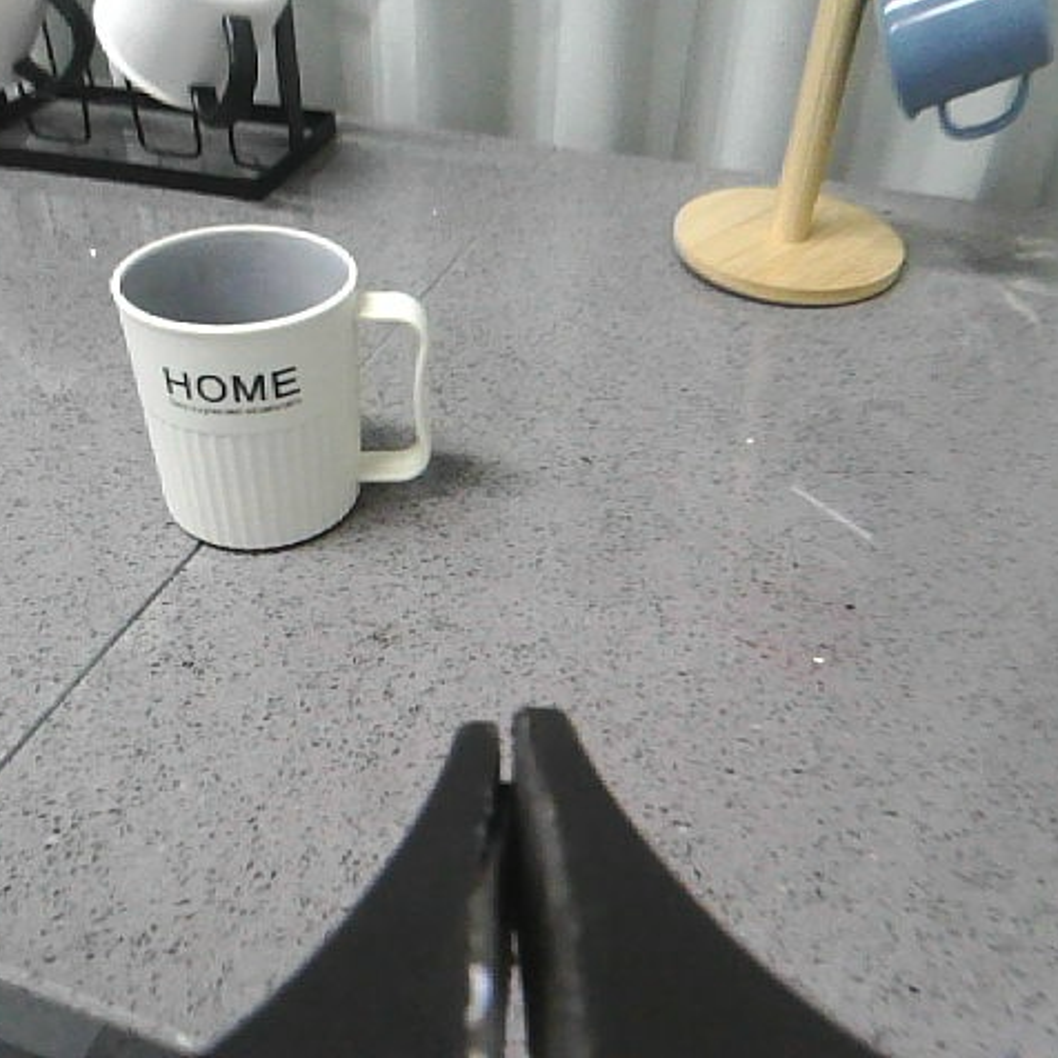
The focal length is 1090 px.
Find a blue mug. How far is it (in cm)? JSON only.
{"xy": [956, 45], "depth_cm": 50.9}
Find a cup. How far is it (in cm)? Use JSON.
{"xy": [241, 474], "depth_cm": 38.5}
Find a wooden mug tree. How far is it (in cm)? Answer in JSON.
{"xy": [790, 245], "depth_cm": 60.7}
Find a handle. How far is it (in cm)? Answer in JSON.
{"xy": [383, 467], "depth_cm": 43.1}
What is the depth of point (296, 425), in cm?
38.0
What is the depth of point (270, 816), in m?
0.318
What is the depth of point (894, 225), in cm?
66.2
